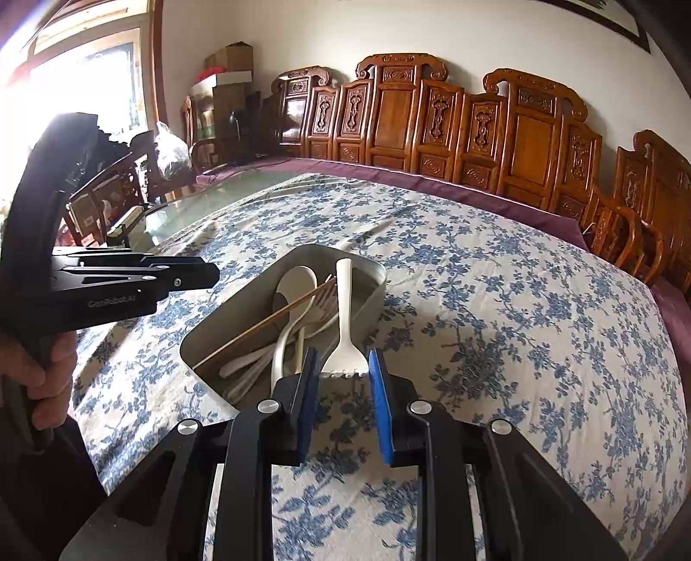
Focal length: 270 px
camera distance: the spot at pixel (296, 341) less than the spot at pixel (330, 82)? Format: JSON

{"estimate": true}

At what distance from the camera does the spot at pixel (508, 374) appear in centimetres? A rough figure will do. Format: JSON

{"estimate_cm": 23}

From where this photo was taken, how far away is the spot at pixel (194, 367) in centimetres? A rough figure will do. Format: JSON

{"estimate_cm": 21}

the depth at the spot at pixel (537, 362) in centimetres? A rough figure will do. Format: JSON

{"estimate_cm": 24}

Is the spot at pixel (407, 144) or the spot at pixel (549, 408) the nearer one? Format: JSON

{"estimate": "spot at pixel (549, 408)"}

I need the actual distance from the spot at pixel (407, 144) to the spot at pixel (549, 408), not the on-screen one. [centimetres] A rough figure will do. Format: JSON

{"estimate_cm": 131}

